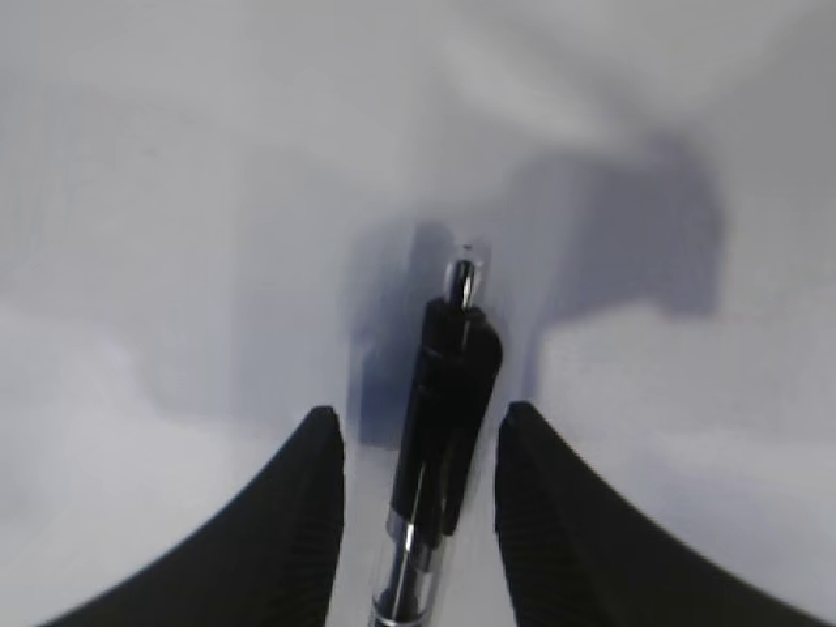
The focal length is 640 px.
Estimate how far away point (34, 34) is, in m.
0.114
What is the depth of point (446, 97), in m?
0.115
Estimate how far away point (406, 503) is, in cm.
12.8
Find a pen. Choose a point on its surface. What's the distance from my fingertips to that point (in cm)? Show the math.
Where the fingertips would meet: at (414, 422), depth: about 12.1 cm
Pen: at (460, 352), depth: about 11.9 cm
Forward = object depth - fingertip depth = 11.9 - 12.1 = -0.2 cm
Right of the fingertips: about 0.9 cm
Down from the fingertips: about -1.3 cm
Distance = sqrt(forward^2 + right^2 + down^2) = sqrt((-0.2)^2 + 0.9^2 + (-1.3)^2) = 1.6 cm
